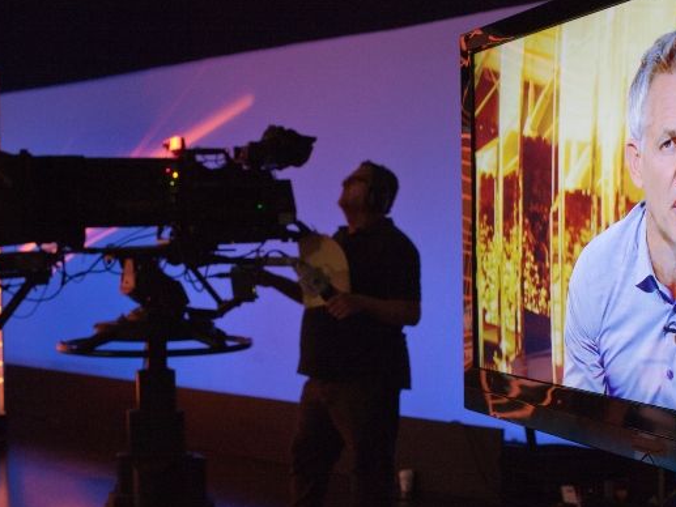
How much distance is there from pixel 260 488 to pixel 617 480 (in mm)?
1909

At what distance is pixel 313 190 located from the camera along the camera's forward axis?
453cm

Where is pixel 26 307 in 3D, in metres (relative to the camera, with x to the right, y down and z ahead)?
(-2.50, 0.44, 6.07)

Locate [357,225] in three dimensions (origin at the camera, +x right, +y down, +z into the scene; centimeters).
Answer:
(8, -12, 301)

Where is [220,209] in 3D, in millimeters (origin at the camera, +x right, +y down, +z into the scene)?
(-360, -134, 2285)

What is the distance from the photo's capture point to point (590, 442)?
153 centimetres

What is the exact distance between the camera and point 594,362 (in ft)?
5.08

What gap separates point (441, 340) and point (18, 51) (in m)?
3.53

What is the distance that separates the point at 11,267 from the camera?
7.31 ft

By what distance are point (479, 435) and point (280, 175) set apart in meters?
1.96

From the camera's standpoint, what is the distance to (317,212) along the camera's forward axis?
4531 millimetres

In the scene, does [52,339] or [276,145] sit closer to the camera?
[276,145]

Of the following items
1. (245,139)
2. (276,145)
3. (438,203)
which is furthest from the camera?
(245,139)

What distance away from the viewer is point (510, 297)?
5.79 ft

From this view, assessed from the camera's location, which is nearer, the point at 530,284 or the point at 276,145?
the point at 530,284

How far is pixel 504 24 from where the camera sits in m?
1.74

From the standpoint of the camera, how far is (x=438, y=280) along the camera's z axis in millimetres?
3986

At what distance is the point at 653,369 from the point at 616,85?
1.89 ft

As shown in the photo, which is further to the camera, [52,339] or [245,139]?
[52,339]

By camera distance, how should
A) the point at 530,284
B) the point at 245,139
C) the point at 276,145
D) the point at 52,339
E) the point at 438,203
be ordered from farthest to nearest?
the point at 52,339
the point at 245,139
the point at 438,203
the point at 276,145
the point at 530,284

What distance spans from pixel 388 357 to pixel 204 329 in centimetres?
81

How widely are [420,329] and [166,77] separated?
2.69 m

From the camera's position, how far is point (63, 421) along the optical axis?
222 inches
